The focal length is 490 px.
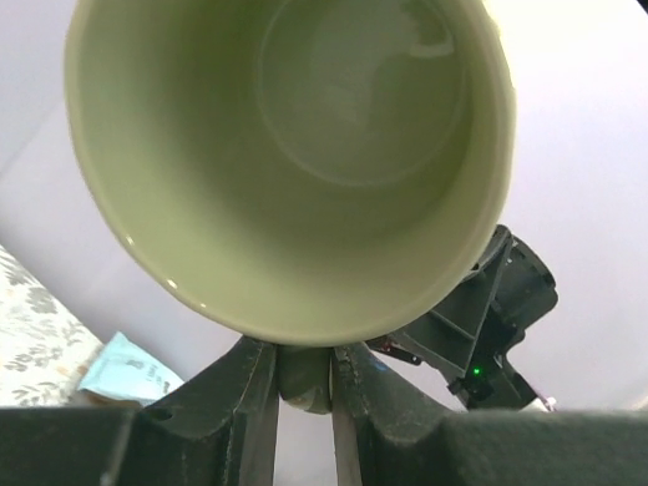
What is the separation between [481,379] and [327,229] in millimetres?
322

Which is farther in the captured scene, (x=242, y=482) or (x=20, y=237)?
(x=20, y=237)

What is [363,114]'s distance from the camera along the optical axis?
0.145 m

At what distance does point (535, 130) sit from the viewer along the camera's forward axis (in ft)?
2.486

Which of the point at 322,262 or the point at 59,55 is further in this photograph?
the point at 59,55

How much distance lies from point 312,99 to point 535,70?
2.334 ft

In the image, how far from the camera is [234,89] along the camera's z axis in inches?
5.62

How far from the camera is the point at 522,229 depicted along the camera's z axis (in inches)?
30.64

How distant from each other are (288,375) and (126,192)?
0.058 meters

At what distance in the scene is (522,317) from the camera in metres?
0.402

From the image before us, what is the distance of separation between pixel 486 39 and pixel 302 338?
0.063m

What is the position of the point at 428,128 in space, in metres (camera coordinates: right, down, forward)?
(0.029, -0.032, 0.139)

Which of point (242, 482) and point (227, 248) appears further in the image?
point (227, 248)

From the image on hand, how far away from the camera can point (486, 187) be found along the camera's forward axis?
3.37 inches

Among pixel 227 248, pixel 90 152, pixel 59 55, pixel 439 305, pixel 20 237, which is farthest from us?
pixel 20 237

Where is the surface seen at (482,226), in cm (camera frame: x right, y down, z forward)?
(2.8, -0.3, 8.6)

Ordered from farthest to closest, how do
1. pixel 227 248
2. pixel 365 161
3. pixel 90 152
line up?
pixel 365 161 > pixel 227 248 > pixel 90 152

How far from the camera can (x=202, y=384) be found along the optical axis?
0.087 metres

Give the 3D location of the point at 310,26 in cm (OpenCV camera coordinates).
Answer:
(-0.4, -6.1, 14.0)

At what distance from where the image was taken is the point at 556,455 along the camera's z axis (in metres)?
0.032

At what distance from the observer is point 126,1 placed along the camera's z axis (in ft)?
0.326

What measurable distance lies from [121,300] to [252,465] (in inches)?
32.98

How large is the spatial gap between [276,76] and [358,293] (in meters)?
0.073
